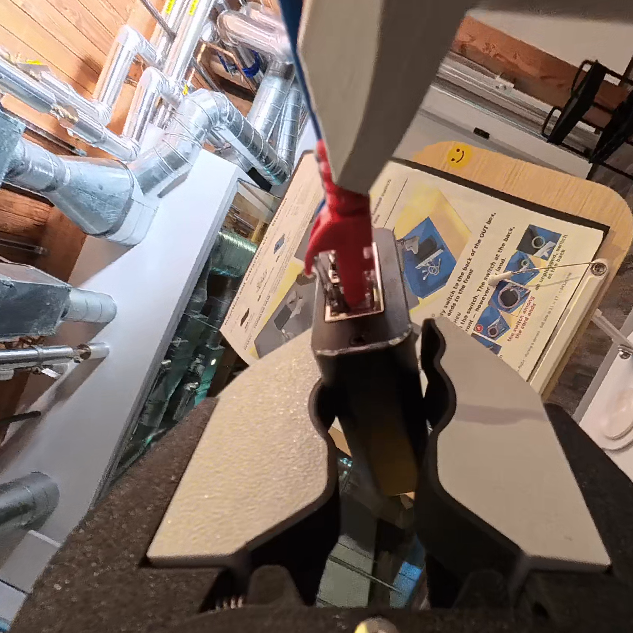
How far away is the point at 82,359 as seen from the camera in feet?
9.493

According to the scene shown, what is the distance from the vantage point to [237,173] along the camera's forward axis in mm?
2982

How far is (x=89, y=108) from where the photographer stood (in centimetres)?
262.7

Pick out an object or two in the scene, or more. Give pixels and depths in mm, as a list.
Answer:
- black switch (363, 343): 86 mm

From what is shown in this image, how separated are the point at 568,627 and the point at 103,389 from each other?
11.247ft

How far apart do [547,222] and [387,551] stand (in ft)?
15.113

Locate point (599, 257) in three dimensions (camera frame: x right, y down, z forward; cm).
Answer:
(25.4, -5.0, 33.3)

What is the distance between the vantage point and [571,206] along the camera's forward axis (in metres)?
0.356

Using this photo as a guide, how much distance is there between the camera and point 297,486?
0.072 meters

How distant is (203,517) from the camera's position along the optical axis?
0.069 m

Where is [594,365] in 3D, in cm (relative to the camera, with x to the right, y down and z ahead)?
(146.3, 26.6, 191.4)

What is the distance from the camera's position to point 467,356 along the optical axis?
102 millimetres

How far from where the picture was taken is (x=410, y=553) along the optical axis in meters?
3.465
